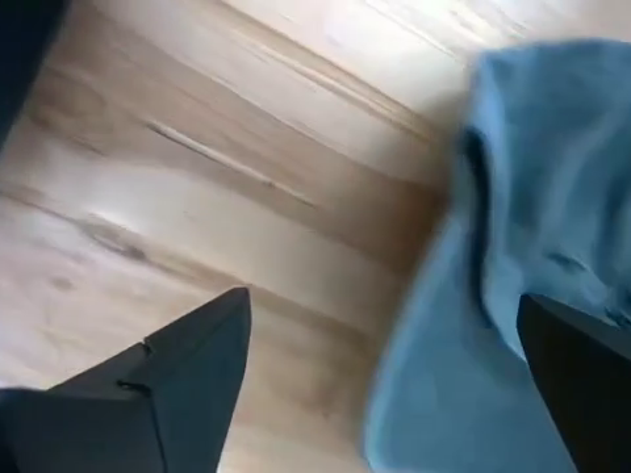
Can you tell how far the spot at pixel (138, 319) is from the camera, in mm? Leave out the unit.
191
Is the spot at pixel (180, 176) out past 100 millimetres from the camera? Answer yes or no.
Yes
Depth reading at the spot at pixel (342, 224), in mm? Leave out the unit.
196
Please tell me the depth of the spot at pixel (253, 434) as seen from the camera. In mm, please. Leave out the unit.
205
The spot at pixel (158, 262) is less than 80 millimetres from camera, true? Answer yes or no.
No
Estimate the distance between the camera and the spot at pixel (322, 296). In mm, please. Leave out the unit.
200
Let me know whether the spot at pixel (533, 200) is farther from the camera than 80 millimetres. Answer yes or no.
Yes
